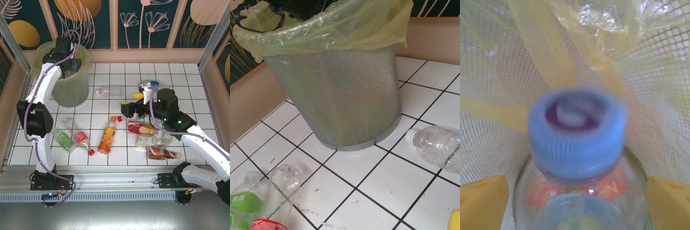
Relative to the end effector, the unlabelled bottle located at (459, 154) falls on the right.
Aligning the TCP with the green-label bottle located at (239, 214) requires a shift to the left.
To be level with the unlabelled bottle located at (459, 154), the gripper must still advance 9.5 inches.
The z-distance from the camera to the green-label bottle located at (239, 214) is 16.7 inches.
